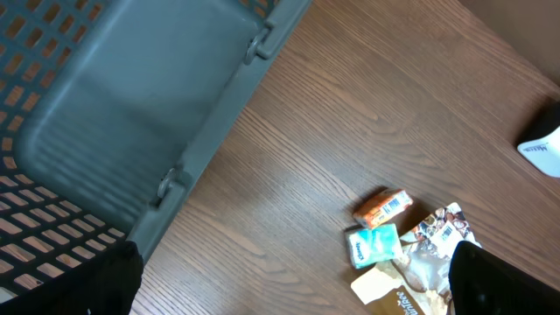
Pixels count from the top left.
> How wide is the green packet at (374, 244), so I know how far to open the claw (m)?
0.048
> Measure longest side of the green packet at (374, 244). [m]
0.077
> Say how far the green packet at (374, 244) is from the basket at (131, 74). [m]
0.435
